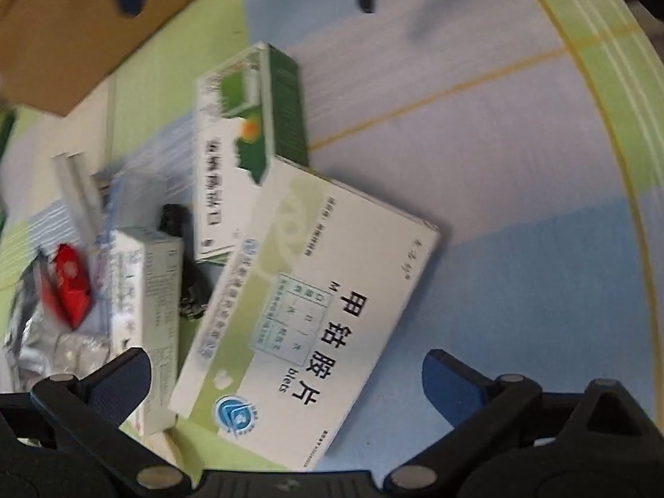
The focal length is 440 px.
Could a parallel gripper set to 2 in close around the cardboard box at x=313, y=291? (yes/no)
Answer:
no
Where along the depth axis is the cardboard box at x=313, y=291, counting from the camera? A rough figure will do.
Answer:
6 in
